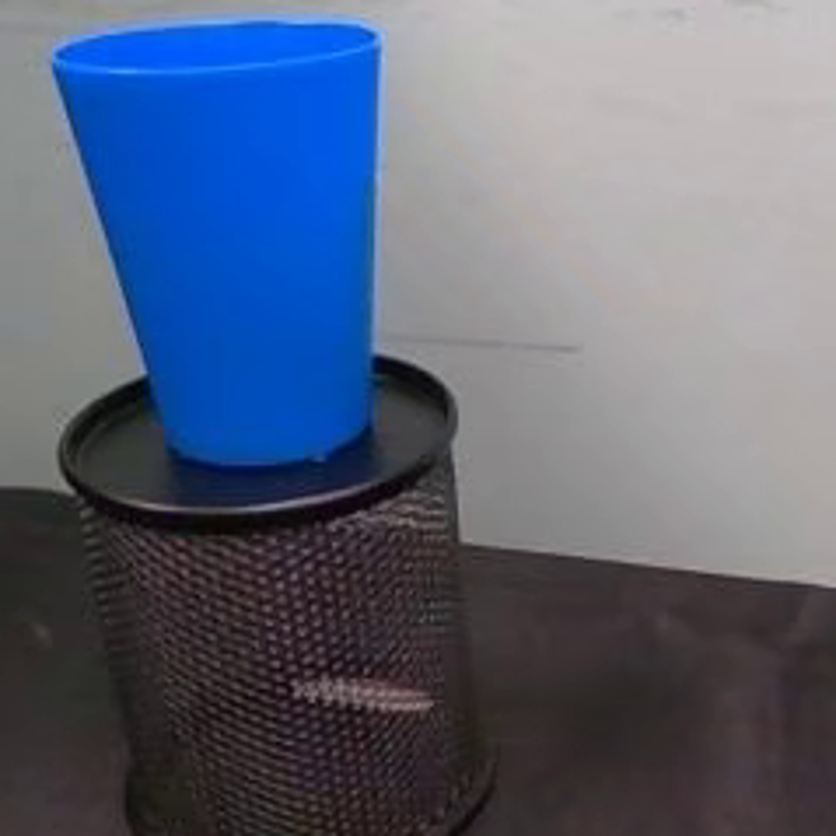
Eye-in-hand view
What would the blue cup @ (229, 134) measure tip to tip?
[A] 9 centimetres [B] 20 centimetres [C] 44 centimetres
A
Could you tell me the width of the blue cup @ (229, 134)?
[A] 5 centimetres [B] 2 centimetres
A
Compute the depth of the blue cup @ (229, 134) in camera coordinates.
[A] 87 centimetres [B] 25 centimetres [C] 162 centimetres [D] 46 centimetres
B
